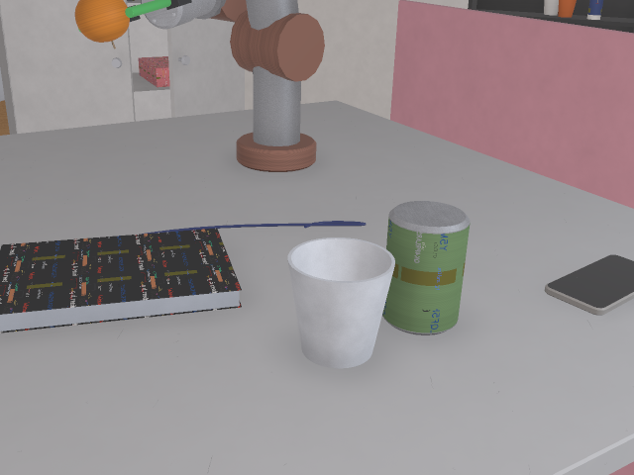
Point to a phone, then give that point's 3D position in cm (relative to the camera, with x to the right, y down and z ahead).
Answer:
(596, 285), at (29.7, 5.1, 75.4)

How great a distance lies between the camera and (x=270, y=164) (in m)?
1.094

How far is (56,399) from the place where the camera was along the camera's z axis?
0.558 m

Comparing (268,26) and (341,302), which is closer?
(341,302)

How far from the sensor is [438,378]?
1.969 feet

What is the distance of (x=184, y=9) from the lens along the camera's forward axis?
0.978 m

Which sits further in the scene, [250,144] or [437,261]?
[250,144]

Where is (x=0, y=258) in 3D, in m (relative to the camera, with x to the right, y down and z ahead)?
(-0.331, 0.022, 0.742)

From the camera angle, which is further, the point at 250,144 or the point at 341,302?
the point at 250,144

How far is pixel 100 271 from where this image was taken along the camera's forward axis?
722 mm

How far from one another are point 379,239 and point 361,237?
0.076ft

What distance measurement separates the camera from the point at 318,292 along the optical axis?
572 millimetres

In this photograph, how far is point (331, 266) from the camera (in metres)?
0.649

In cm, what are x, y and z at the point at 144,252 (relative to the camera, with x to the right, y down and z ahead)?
(-18.7, 1.7, 76.7)

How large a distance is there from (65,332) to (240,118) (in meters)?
0.833

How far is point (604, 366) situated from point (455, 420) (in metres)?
0.167

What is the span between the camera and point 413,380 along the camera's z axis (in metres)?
0.597

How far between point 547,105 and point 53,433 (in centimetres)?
106.8
